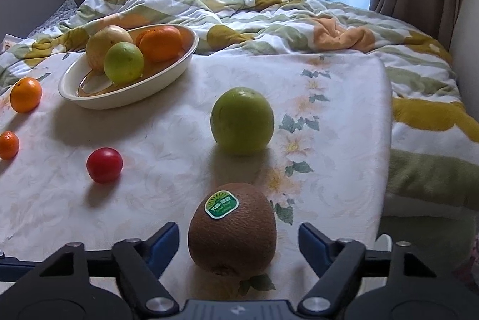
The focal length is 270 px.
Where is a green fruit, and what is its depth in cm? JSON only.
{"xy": [242, 115], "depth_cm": 19.5}
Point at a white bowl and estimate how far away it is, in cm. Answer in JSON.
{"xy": [69, 83], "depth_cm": 30.0}
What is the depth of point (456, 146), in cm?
31.6
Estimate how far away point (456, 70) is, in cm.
75.1
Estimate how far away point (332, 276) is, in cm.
6.9
